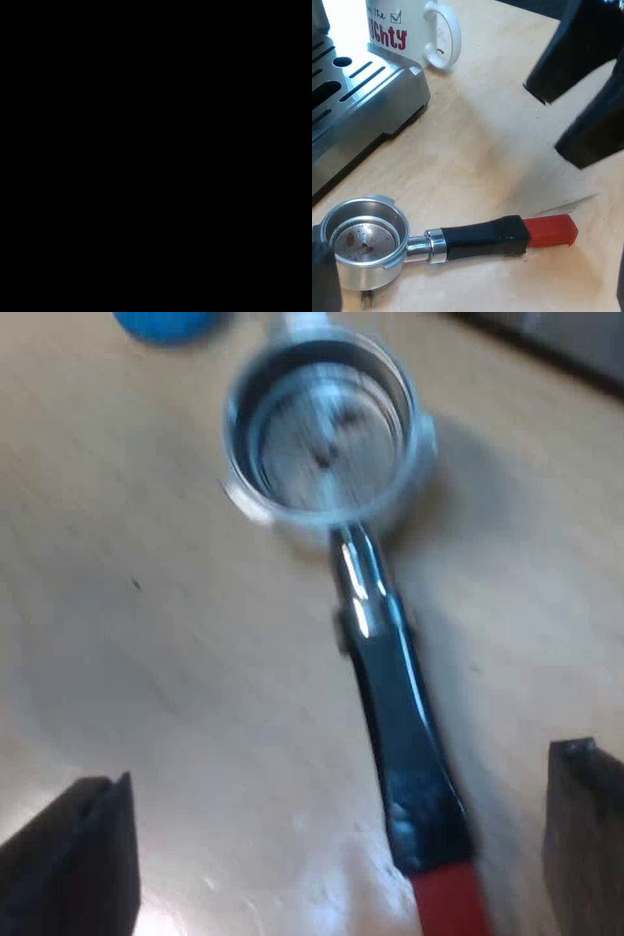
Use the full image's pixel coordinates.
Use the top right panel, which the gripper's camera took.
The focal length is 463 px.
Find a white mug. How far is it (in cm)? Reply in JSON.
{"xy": [407, 16], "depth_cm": 50.3}
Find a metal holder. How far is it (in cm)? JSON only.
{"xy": [367, 238], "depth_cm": 33.7}
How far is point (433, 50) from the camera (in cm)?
55.5
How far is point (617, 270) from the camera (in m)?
0.384
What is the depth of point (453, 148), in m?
0.472
